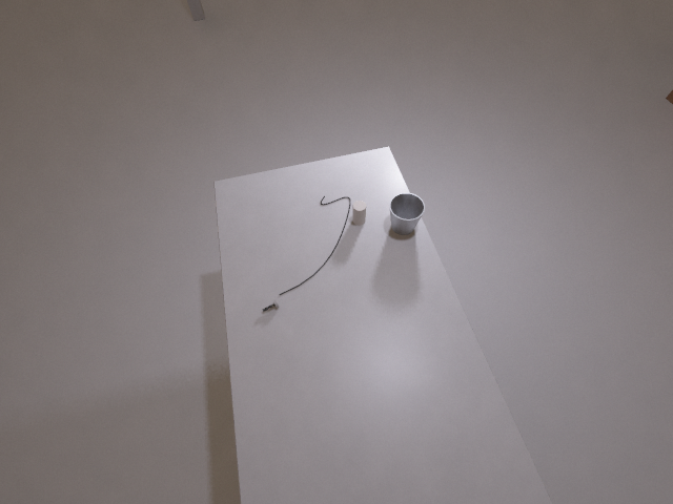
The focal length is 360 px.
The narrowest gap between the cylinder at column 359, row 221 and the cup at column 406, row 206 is 2 in.
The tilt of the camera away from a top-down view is 31 deg.
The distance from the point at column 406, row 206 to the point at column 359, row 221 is 5 in.
